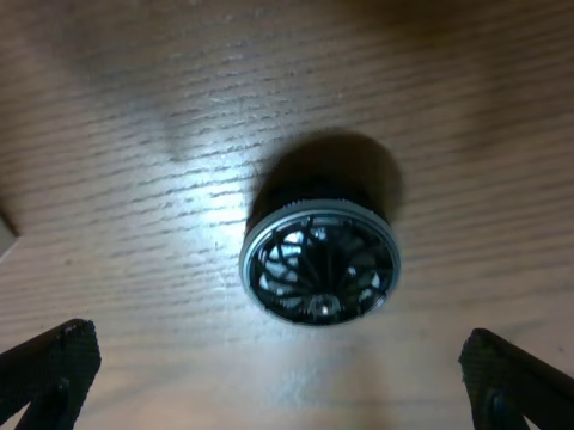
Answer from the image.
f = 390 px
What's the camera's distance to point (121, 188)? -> 131 millimeters.
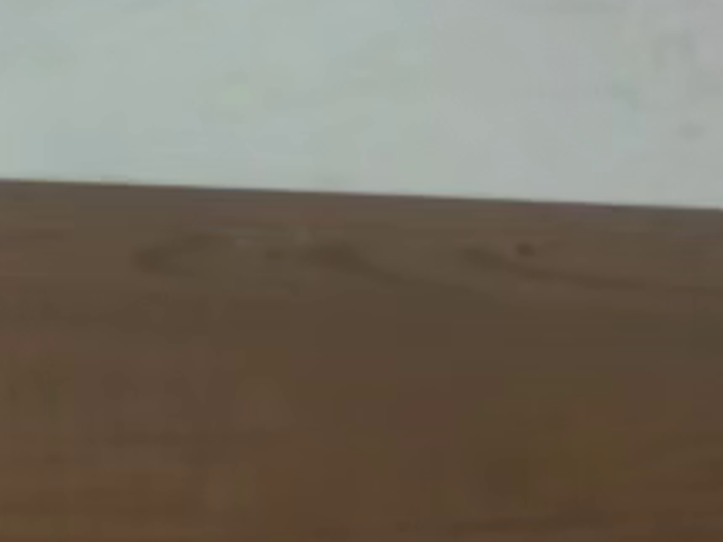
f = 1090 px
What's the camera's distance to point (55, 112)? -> 577 millimeters.
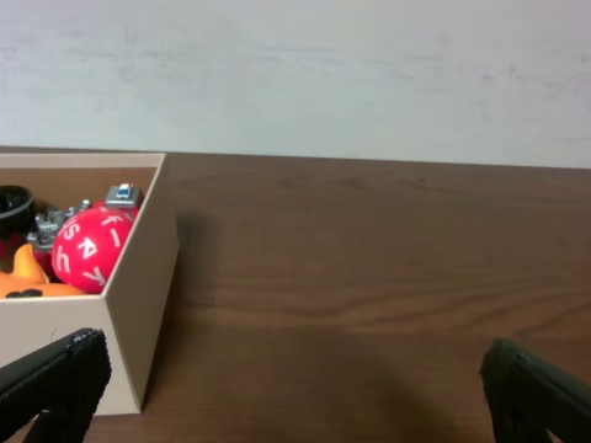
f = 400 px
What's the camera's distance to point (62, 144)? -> 599 millimeters.
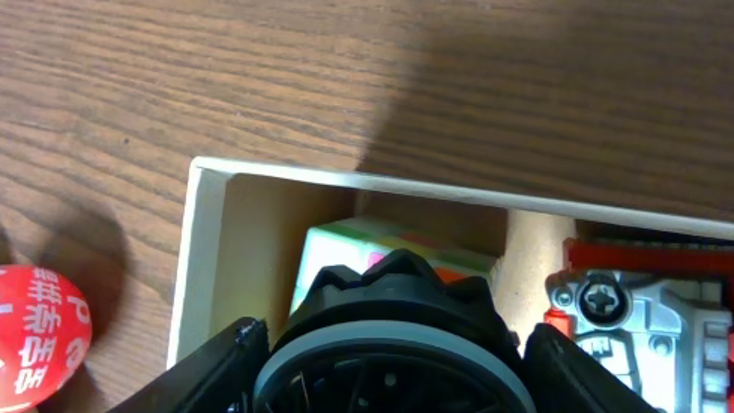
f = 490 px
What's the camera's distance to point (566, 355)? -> 75 millimeters.
